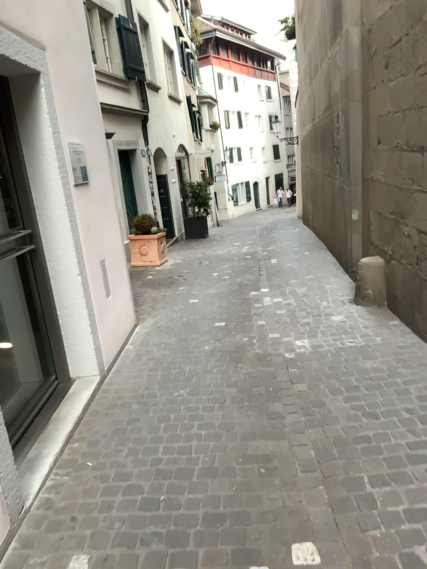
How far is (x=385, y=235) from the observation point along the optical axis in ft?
14.8

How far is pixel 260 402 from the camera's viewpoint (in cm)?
302

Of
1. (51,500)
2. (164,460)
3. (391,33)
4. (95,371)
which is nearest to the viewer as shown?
(51,500)

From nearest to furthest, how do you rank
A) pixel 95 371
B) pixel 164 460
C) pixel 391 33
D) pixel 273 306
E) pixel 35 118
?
pixel 164 460, pixel 35 118, pixel 95 371, pixel 391 33, pixel 273 306

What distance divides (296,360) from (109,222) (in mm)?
1973

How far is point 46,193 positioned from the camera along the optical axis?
122 inches

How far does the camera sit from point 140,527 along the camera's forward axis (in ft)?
6.65

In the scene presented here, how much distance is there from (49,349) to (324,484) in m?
2.06

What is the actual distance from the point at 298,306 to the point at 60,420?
277 centimetres

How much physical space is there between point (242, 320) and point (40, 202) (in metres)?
2.30

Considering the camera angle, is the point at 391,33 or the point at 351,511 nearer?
the point at 351,511

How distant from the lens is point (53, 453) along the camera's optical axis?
2561mm

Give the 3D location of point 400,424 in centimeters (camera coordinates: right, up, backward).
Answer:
(100, -76, -257)

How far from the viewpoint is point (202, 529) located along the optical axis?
1.99 meters

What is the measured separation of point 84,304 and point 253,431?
1500mm

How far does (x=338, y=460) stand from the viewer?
2.36 metres

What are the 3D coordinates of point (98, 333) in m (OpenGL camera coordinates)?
(-0.85, -0.37, -3.49)

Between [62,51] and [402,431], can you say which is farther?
[62,51]

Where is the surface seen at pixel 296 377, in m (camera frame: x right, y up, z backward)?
(0.57, -0.66, -3.31)

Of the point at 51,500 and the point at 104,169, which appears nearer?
the point at 51,500

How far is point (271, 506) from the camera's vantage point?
2.10 m

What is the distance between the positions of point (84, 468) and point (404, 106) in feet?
11.4

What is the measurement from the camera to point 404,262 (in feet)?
13.1
